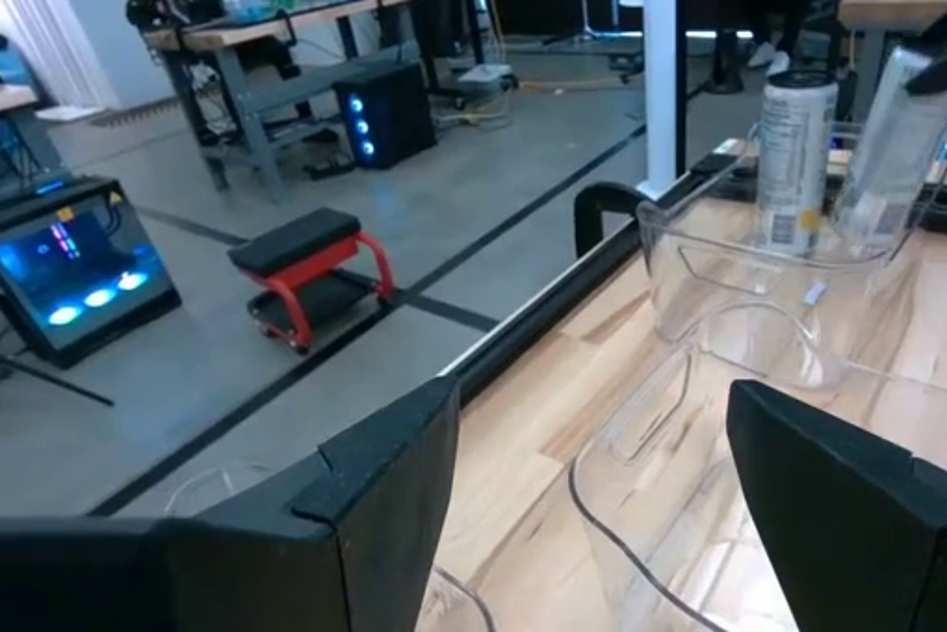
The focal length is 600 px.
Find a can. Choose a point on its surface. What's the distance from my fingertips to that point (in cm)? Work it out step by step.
Where the fingertips would meet: at (597, 410), depth ≈ 11.0 cm
Can: at (799, 92), depth ≈ 51.2 cm
Forward = object depth − fingertip depth = 51.2 − 11.0 = 40.2 cm
Right of the fingertips ≈ 21.1 cm
Down from the fingertips ≈ -20.1 cm
Straight-line distance = √(forward² + right² + down²) = √(40.2² + 21.1² + (-20.1)²) = 49.7 cm
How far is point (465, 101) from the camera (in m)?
4.547
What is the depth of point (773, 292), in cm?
45.1
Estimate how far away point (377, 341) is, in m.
2.045
